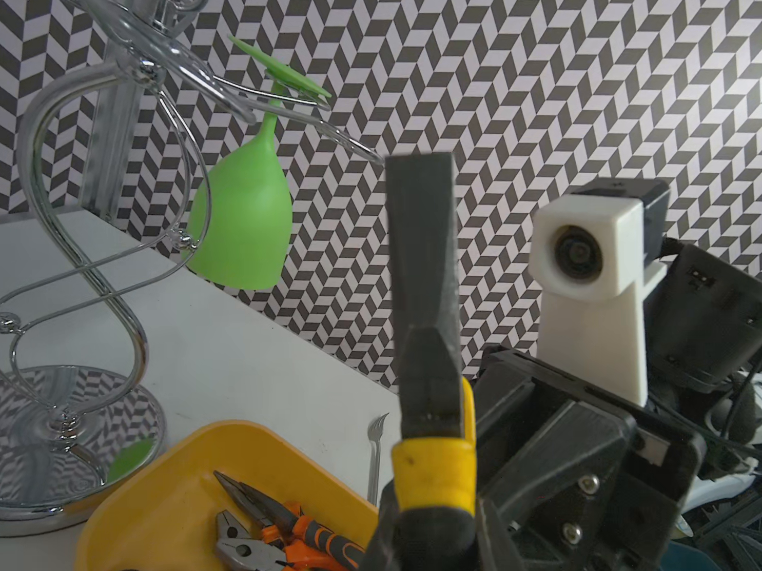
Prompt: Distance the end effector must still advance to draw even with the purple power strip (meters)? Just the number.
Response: Purple power strip not visible.

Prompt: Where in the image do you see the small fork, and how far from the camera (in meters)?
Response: [375, 450], 0.499 meters

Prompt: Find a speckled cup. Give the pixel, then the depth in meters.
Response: No speckled cup in this image.

